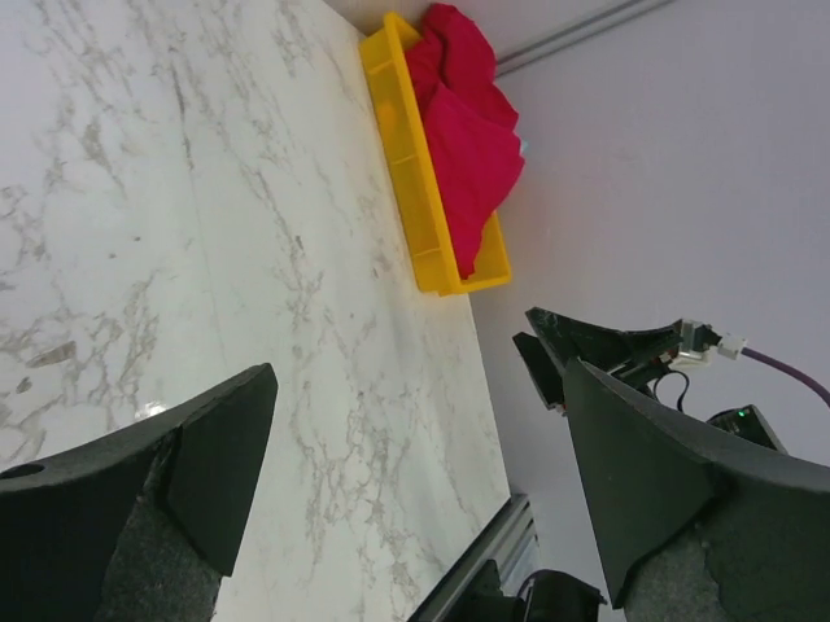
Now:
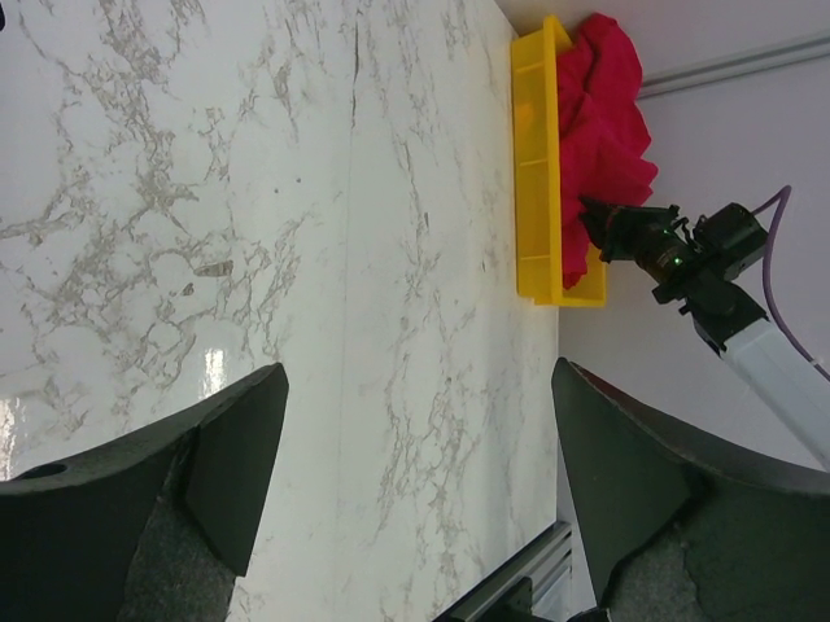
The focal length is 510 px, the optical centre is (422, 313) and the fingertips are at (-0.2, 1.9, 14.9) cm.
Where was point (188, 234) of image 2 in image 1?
[9, 327]
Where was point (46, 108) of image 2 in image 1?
out of view
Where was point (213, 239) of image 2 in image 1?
[43, 324]
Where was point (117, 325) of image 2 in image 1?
out of view
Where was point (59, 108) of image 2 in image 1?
out of view
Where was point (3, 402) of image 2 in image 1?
out of view
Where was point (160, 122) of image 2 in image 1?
out of view
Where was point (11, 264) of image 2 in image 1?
out of view
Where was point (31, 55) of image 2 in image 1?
out of view
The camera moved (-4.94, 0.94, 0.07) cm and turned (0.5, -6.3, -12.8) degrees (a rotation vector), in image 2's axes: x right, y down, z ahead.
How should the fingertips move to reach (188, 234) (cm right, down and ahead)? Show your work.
Match in image 1: (9, 327)
Lens distortion: small
Corrected for the turn = (9, 327) rotated by (-0.5, 6.3, 12.8) degrees = (100, 251)
Parallax in x = 100 - 188 = -88 px
Pixels from centre = 100 - 422 = -322 px
Depth = (focal length * move right - pixels from centre * move ahead) / parallax = (510 * (-4.94) - (-322) * 0.07) / (-88) = (-2519.4 - (-22.54)) / (-88) = -2496.86 / (-88) = 28.4 cm
Right of the camera ~ -13.2 cm
Down from the camera ~ -4.4 cm
From the fingertips = (right, down, depth) - fingertips = (-13.2, -4.4, 28.4) - (-0.2, 1.9, 14.9) = (-13.0, -6.3, 13.5) cm
Is that point where the fingertips would close? no
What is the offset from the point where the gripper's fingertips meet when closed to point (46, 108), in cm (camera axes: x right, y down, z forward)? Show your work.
Match in image 1: out of view, so can't triangulate
Depth by eye ~ 22.1 cm
Right of the camera ~ -16.6 cm
Down from the camera ~ -9.0 cm
From the fingertips = (right, down, depth) - fingertips = (-16.6, -9.0, 22.1) - (-0.2, 1.9, 14.9) = (-16.4, -10.9, 7.2) cm
Is that point where the fingertips would close? no
